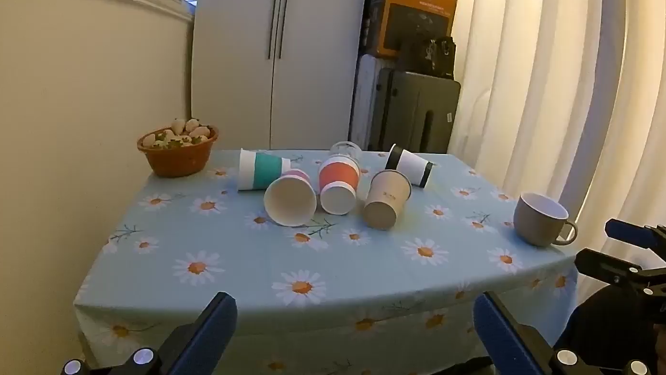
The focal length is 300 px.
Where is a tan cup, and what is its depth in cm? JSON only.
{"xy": [387, 199], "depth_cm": 42.5}
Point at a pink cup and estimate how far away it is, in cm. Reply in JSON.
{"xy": [290, 200], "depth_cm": 41.0}
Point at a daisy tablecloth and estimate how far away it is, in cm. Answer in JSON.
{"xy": [241, 257], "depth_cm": 34.8}
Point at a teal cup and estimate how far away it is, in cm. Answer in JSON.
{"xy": [260, 171], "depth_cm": 47.7}
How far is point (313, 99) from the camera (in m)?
1.714
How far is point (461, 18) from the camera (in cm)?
133.2
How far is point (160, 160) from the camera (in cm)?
47.2
